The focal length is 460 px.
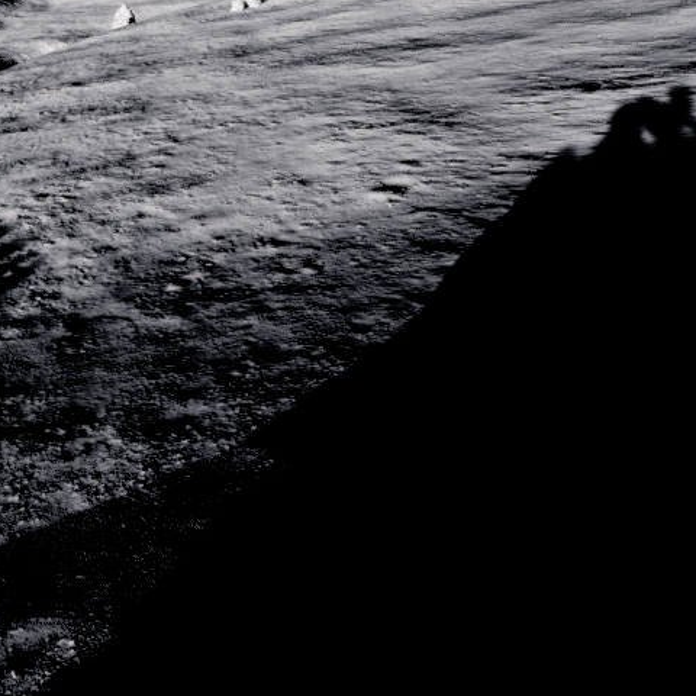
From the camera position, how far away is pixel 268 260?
15.6 meters

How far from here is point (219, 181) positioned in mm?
22939

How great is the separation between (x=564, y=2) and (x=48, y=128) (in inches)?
2165

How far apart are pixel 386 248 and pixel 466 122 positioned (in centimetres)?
1405

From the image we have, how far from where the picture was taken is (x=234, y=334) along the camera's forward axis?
12.1 metres

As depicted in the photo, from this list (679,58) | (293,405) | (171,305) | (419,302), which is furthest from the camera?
(679,58)

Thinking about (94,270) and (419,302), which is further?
(94,270)

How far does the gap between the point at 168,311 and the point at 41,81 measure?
67.9 metres

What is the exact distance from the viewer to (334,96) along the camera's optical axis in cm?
3302

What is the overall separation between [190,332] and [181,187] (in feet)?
44.1

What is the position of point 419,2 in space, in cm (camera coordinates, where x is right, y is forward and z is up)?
(1034, 6618, 4986)

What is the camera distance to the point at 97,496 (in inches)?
321

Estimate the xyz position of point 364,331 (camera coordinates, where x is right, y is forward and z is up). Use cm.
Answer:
(38, 1065, 38)

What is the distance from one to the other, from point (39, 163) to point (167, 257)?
2072 centimetres

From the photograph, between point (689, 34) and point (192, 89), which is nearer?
point (689, 34)

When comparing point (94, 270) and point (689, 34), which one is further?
point (689, 34)

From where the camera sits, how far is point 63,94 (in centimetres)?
5126

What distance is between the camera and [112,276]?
661 inches

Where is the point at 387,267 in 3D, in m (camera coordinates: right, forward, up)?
(1.16, 13.49, 2.34)

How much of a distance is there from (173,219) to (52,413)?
11.9 m

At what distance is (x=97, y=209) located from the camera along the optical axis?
2252cm

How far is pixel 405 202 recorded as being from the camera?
57.8ft

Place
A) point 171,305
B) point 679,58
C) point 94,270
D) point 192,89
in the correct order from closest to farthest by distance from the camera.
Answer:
point 171,305
point 94,270
point 679,58
point 192,89
